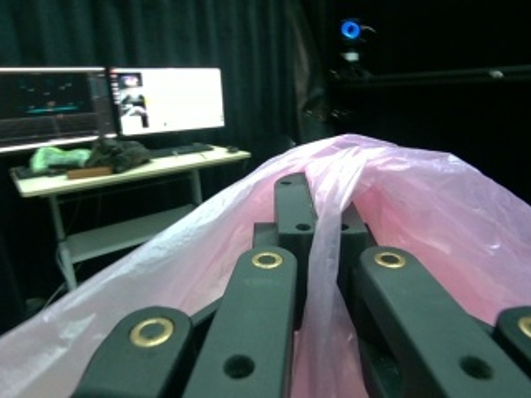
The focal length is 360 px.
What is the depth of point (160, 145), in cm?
204.1
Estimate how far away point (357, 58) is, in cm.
134.3
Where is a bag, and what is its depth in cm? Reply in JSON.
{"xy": [121, 155], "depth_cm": 150.5}
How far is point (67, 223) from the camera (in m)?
1.889
